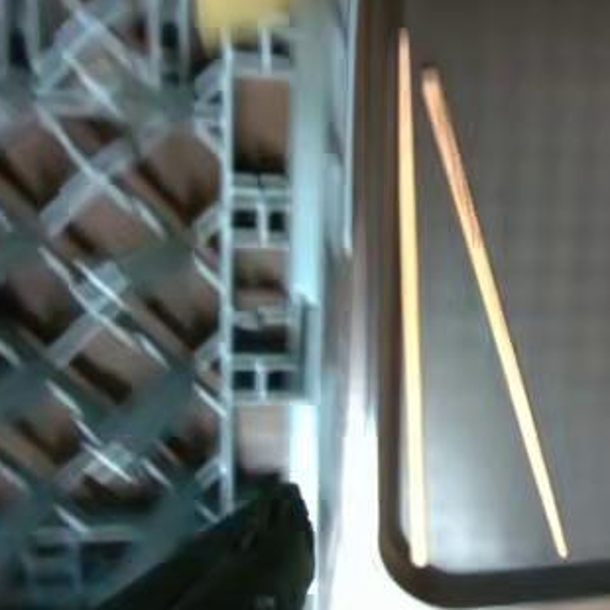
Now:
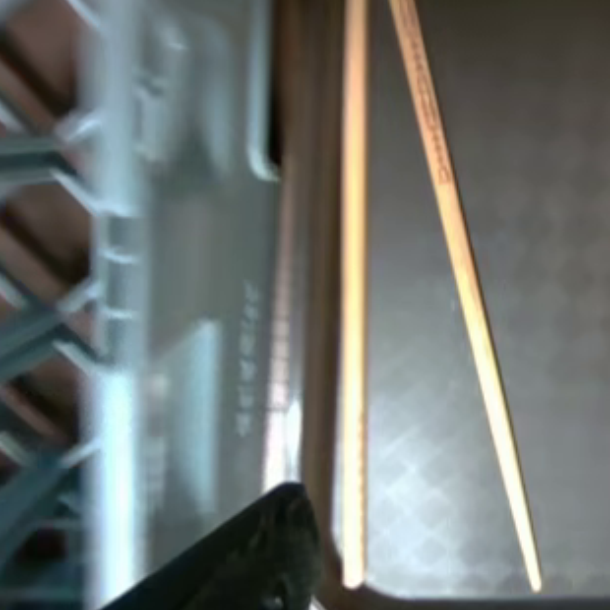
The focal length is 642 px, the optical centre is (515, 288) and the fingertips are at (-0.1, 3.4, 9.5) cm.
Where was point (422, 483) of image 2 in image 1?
[467, 476]
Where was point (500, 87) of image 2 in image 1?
[515, 169]
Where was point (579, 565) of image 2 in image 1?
[596, 535]
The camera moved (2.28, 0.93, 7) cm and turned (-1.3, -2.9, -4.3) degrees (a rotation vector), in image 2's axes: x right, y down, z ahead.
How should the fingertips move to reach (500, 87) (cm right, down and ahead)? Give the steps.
In image 1: (515, 169)
Lens distortion: small
Corrected for the turn = (515, 169) rotated by (1.3, 2.9, 4.3) degrees = (557, 155)
Shift in y = 155 - 87 = 68 px
Pixels from centre = 155 - 288 = -133 px
Depth = (focal length * move down - pixels from centre * move ahead) / shift = (642 * 0.93 - (-133) * 7) / 68 = (597.06 - (-931)) / 68 = 1528.06 / 68 = 22.5 cm
Right of the camera = (x - centre x) * depth / focal length = (500 - 515) * 22.5 / 642 = -0.5 cm
Down from the camera = (y - centre y) * depth / focal length = (87 - 288) * 22.5 / 642 = -7.0 cm
Offset = (right, down, depth) - fingertips = (-0.5, -7.0, 22.5) - (-0.1, 3.4, 9.5) = (-0.4, -10.4, 13.0) cm
Between the fingers? no
